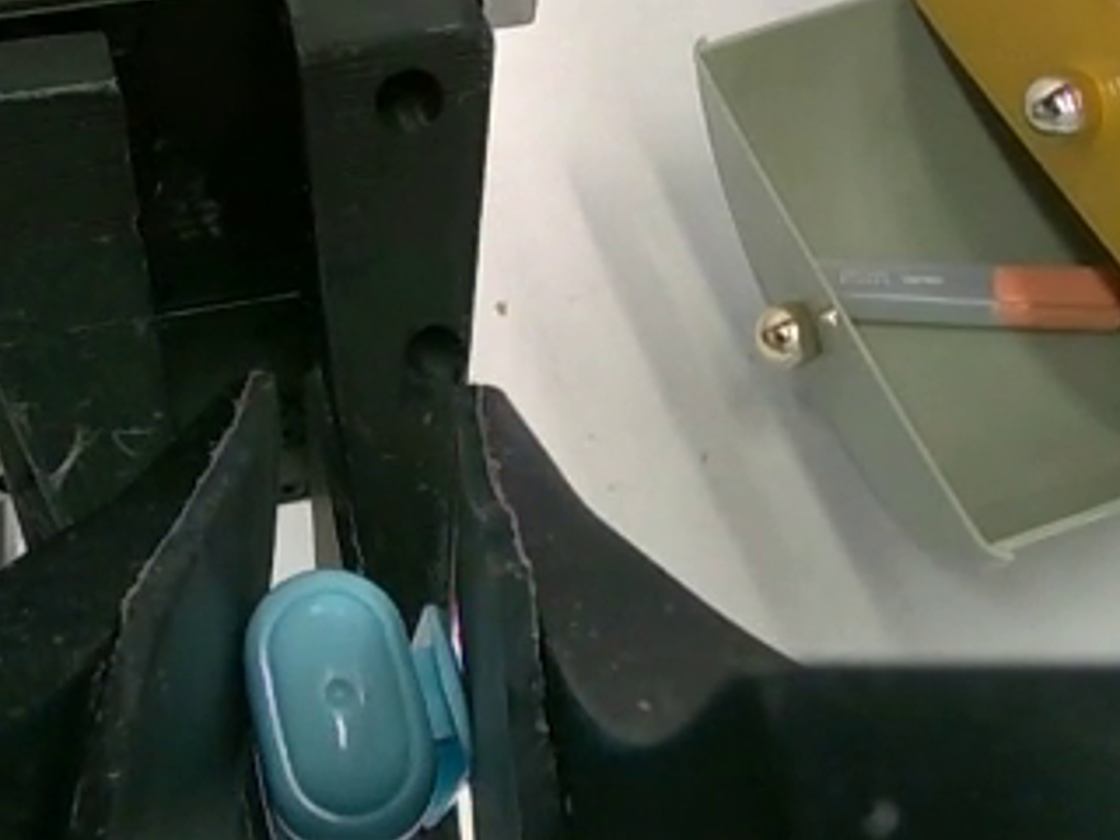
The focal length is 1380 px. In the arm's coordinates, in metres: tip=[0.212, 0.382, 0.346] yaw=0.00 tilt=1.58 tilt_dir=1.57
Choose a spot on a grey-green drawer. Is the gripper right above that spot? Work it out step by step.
Grey-green drawer: pixel (999, 439)
Spot straight below the gripper: (400, 505)
Offset right in the picture ≈ 0.156 m
Offset up in the picture ≈ 0.176 m
Picture right, in the arm's axes = (cos(yaw), sin(yaw)) = (cos(0.00), sin(0.00)) = (1.000, 0.000)
Picture up, in the arm's axes = (-sin(yaw), cos(yaw)) = (0.000, 1.000)
Move = offset right · picture right + offset up · picture up = 0.156 · (1.000, 0.000) + 0.176 · (0.000, 1.000) = (0.156, 0.176) m
Target = tip + move = (0.212, 0.382) + (0.156, 0.176) = (0.368, 0.558) m
Distance to move = √(0.156² + 0.176²) = 0.235 m
Lined up (within 0.02 m)? 0.235 ≥ 0.02, so no
